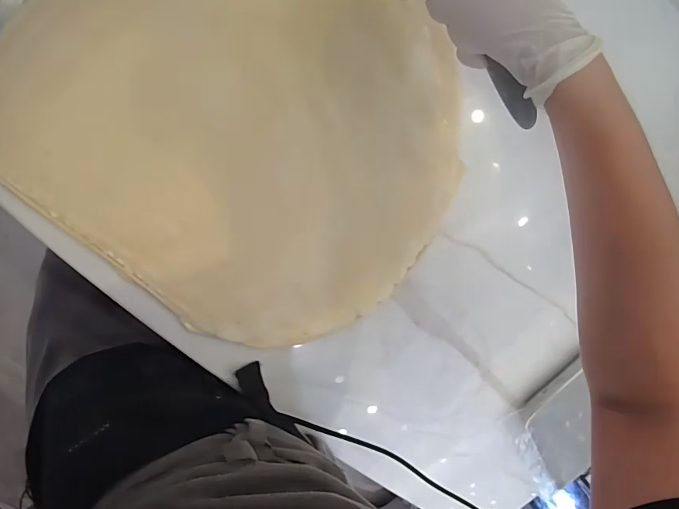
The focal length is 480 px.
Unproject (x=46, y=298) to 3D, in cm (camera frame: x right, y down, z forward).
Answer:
(-35.5, 4.3, 49.7)

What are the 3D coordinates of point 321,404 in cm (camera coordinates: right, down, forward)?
(-1.9, 15.5, 47.7)

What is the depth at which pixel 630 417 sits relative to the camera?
23.8cm

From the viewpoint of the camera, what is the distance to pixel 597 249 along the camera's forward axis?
0.248 m

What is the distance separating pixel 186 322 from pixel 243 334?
5.0 centimetres

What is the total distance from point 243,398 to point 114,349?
14.2 cm

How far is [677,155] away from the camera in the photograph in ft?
1.698

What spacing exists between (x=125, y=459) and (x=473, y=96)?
0.411 meters

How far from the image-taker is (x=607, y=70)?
0.665 ft

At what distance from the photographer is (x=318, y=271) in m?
0.389

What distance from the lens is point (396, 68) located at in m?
0.334

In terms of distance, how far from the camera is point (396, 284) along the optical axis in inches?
16.82

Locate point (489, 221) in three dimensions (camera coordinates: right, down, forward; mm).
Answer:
(143, -34, 442)

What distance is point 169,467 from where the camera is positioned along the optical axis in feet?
1.028

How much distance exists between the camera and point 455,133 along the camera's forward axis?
37.9 centimetres
